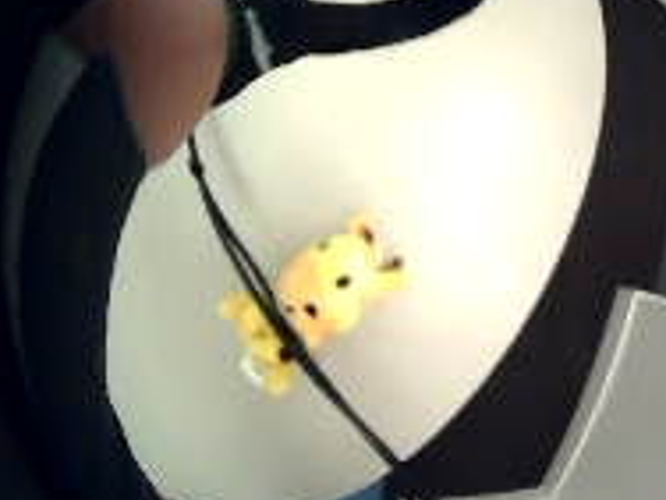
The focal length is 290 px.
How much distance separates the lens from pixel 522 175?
0.171m

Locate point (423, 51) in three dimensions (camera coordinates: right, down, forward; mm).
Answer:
(54, -145, 173)

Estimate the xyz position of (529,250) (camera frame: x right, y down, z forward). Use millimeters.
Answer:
(140, 3, 176)

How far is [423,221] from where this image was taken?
0.186m

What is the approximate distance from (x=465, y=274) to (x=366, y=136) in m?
0.117

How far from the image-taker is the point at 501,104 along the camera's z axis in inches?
6.59

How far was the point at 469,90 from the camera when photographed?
0.170 metres

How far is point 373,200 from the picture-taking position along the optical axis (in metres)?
0.190

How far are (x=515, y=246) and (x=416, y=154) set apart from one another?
0.098 meters

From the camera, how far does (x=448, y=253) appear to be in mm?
186

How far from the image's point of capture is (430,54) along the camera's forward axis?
0.565ft

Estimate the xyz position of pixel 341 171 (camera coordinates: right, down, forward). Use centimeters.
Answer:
(0.4, -5.1, 19.2)

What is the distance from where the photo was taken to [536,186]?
0.557 ft

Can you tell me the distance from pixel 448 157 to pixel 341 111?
0.081 m

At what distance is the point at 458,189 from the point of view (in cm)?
18.0

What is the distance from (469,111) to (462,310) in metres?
0.144

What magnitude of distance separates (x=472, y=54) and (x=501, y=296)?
0.614ft

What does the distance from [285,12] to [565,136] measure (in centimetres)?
25.1
